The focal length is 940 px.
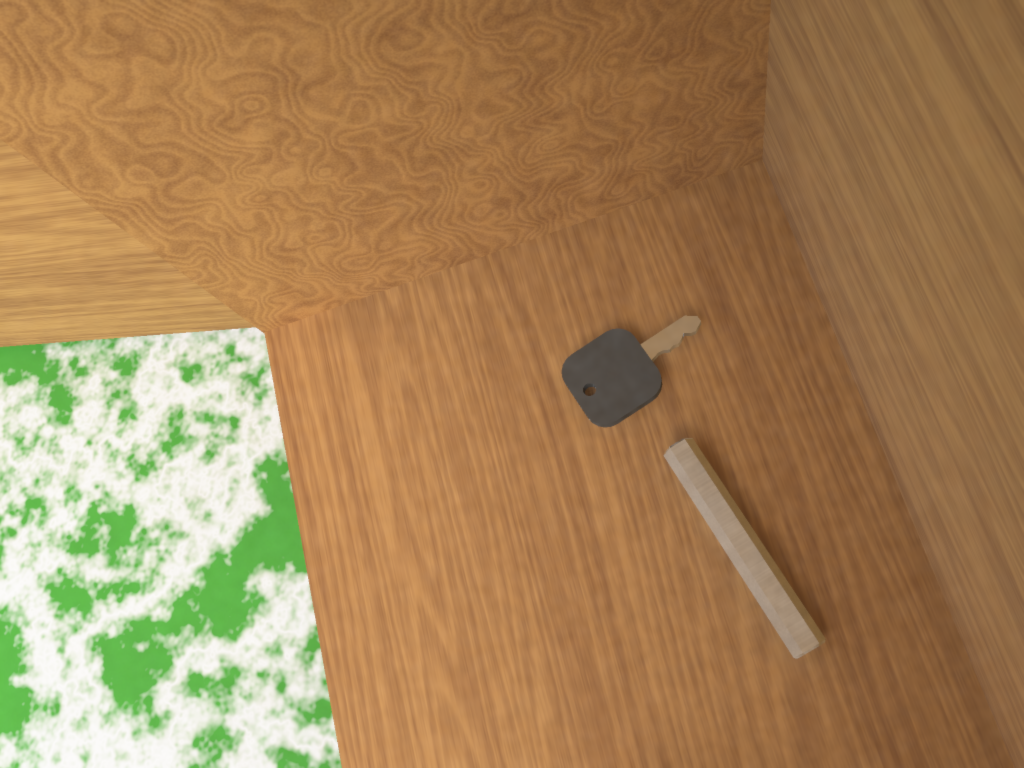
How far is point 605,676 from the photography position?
260mm

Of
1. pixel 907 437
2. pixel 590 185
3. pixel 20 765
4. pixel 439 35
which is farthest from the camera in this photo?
pixel 20 765

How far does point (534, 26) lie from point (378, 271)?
0.353 feet

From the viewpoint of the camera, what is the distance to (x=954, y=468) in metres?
0.20

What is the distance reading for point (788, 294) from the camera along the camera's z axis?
280mm

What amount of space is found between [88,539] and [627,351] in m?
0.20

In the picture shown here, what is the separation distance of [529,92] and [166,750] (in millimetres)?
229

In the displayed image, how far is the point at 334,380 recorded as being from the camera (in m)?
0.30

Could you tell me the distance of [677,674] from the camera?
25.6 cm

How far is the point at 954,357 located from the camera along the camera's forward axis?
0.18 m

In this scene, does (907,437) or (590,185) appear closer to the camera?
(907,437)

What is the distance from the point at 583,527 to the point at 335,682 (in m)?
0.09

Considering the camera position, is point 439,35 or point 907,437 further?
point 907,437

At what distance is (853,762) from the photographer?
240 millimetres

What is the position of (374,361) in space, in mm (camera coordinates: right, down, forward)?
(-45, -7, 304)

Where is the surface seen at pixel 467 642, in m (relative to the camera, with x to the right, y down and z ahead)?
(-0.013, 0.075, 0.271)

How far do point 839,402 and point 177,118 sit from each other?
7.46 inches

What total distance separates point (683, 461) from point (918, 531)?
0.06m

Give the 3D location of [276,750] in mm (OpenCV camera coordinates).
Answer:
(-73, 113, 289)

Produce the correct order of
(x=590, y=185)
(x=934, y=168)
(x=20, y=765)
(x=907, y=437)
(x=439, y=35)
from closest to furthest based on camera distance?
(x=934, y=168)
(x=439, y=35)
(x=907, y=437)
(x=590, y=185)
(x=20, y=765)

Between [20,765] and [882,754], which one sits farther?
[20,765]

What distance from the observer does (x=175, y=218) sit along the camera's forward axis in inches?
9.67

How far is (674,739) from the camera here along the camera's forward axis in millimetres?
251
